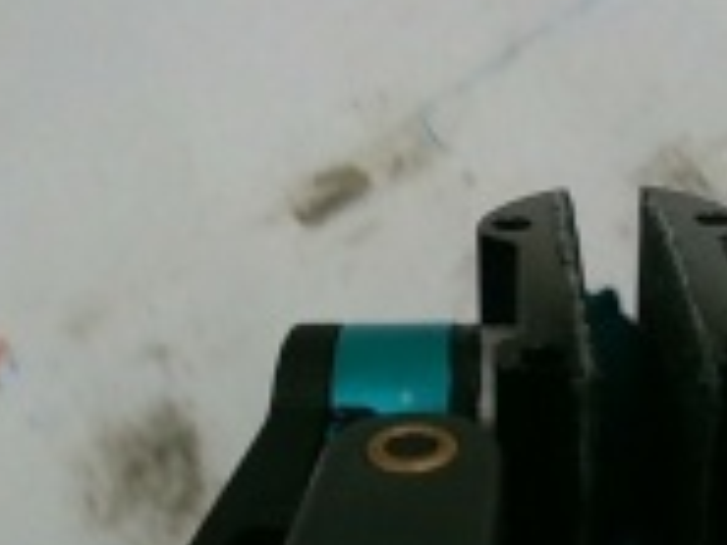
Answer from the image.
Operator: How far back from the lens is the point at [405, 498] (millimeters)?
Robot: 71
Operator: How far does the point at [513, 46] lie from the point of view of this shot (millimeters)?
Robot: 227
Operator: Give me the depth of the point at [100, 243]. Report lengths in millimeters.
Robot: 242
